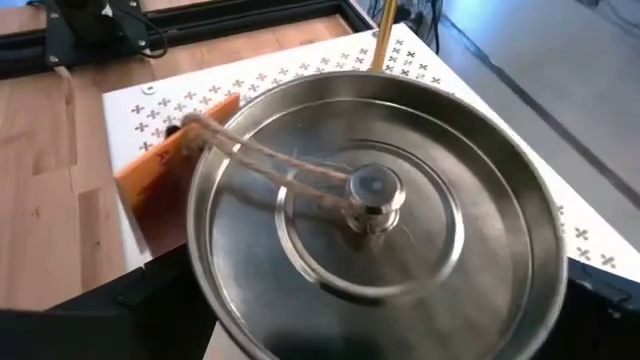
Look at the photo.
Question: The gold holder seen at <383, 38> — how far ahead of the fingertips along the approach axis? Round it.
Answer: 8 cm

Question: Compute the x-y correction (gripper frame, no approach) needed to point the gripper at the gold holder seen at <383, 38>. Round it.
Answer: Right by 2 cm and up by 7 cm

